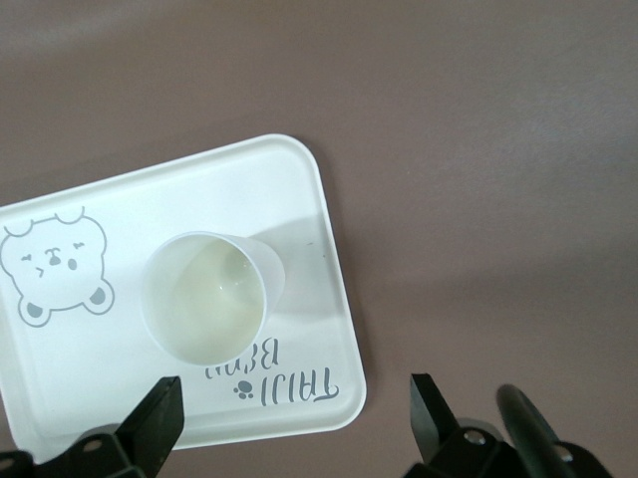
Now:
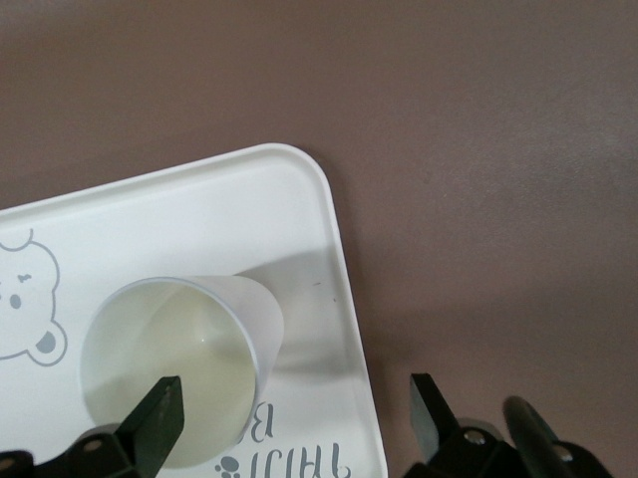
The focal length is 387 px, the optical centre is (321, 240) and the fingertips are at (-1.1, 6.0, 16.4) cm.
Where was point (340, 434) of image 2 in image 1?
[330, 361]
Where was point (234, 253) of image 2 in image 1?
[244, 220]
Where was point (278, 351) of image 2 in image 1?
[280, 296]
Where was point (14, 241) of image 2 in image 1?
[69, 216]
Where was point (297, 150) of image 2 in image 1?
[292, 139]
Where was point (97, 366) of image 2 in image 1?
[150, 302]
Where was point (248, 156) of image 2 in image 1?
[254, 145]
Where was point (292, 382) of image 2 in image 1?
[291, 320]
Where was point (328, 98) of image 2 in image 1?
[316, 96]
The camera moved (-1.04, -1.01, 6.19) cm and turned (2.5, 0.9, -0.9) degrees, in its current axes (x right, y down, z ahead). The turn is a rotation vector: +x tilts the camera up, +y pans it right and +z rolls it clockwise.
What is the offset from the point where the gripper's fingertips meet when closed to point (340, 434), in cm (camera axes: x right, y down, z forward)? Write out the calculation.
Same point in image 1: (330, 361)
Lens distortion: small
Without the rotation = (330, 361) rotated by (-2.5, -0.9, 0.9) degrees = (322, 380)
Shift in y = 380 - 434 = -54 px
Pixels from centre = 380 - 240 = 140 px
Depth = (focal length · move down - pixels from centre · move ahead) / shift = (387 · (-1.01) - 140 · 6.19) / (-54) = (-390.87 - 866.6) / (-54) = -1257.47 / (-54) = 23.3 cm
Right of the camera = (x - centre x) · depth / focal length = (340 - 321) · 23.3 / 387 = 1.1 cm
Down from the camera = (y - centre y) · depth / focal length = (434 - 240) · 23.3 / 387 = 11.7 cm
Offset = (right, down, depth) - fingertips = (1.1, 11.7, 23.3) - (-1.1, 6.0, 16.4) = (2.2, 5.7, 6.9) cm
Is that point where the fingertips would close? no
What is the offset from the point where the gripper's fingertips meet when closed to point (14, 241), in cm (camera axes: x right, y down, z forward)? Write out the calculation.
Same point in image 1: (69, 216)
Lens distortion: small
Without the rotation = (69, 216) rotated by (-2.5, -0.9, 0.9) degrees = (61, 229)
Shift in x = 61 - 14 = 47 px
Pixels from centre = 61 - 321 = -260 px
Depth = (focal length · move right - pixels from centre · move ahead) / shift = (387 · (-1.04) - (-260) · 6.19) / 47 = (-402.48 - (-1609.4)) / 47 = 1206.92 / 47 = 25.7 cm
Right of the camera ≈ -20.7 cm
Down from the camera ≈ 0.1 cm
Offset = (right, down, depth) - fingertips = (-20.7, 0.1, 25.7) - (-1.1, 6.0, 16.4) = (-19.6, -5.9, 9.3) cm
Is that point where the fingertips would close? no
